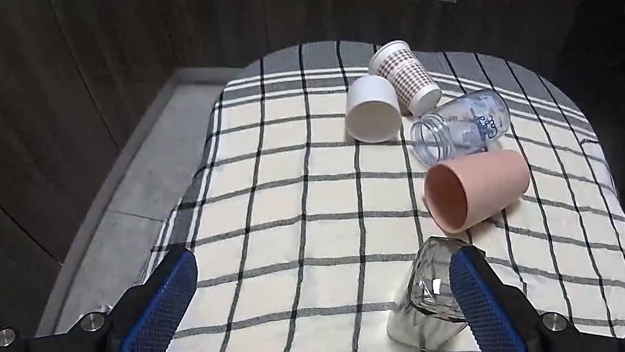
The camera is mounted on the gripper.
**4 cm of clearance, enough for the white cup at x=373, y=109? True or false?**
false

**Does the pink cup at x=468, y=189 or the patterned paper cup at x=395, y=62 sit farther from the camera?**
the patterned paper cup

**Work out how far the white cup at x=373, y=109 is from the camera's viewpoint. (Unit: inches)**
Somewhere near 16 in.

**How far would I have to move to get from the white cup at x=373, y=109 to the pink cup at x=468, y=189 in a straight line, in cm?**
I'd say 15 cm.

